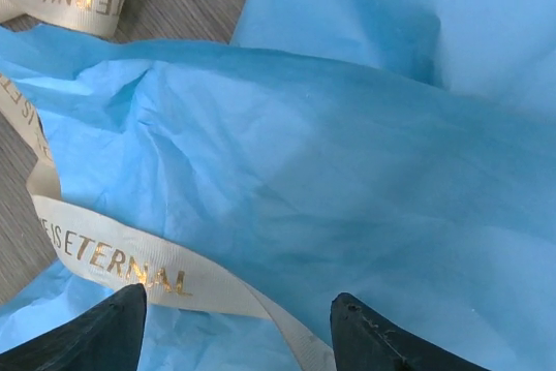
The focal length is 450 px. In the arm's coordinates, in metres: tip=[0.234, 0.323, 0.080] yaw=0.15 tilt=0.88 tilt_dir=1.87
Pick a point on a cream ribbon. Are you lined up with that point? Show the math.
Cream ribbon: at (224, 296)
Where the gripper would land if lowered straight down: (238, 297)
Error right in the image ~ -0.005 m
Error up in the image ~ 0.000 m
Image right, in the arm's axes = (cos(yaw), sin(yaw)) = (cos(0.15), sin(0.15)) = (0.989, 0.149)
Image up, in the arm's axes = (-sin(yaw), cos(yaw)) = (-0.149, 0.989)
Move = error right * image right + error up * image up = -0.005 * (0.989, 0.149) + 0.000 * (-0.149, 0.989) = (-0.005, -0.001) m
New position = tip + move = (0.234, 0.323) + (-0.005, -0.001) = (0.229, 0.322) m
Length of the move = sqrt((-0.005)**2 + (-0.001)**2) = 0.005 m
Lined up (within 0.02 m)? 0.005 < 0.02, so yes
